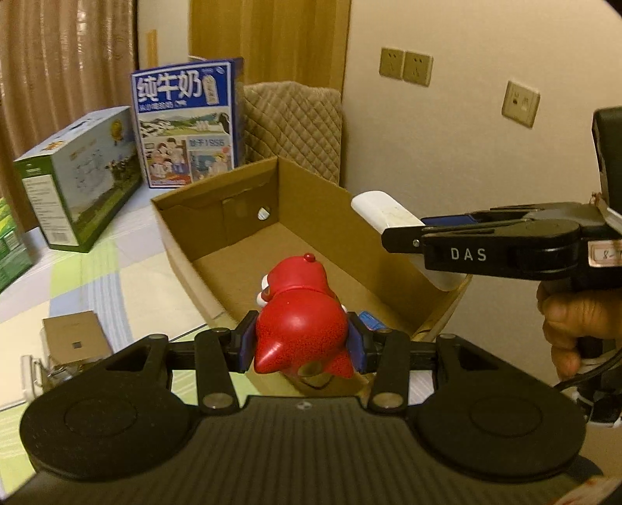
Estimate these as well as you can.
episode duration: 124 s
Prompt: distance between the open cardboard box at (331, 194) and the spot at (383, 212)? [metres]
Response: around 0.167 m

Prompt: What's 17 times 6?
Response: 17 times 6 is 102.

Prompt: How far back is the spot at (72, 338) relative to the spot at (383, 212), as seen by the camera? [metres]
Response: around 0.046 m

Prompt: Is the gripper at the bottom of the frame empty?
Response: No, it's holding something.

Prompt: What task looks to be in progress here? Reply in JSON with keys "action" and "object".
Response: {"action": "holding over or placing into an open cardboard box", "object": "red toy-like item"}

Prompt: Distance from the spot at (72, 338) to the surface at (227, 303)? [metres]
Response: around 0.226 m

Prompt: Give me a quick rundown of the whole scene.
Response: A black gripper holds a shiny red toy-like object in front of an open cardboard box on a checked tablecloth. A hand on the right holds a second black device marked DAS with a white piece at its end. Printed cartons stand on the left, with a quilted chair back, a curtain and wall plates behind.

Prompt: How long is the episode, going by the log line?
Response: The episode lasts 124 s.

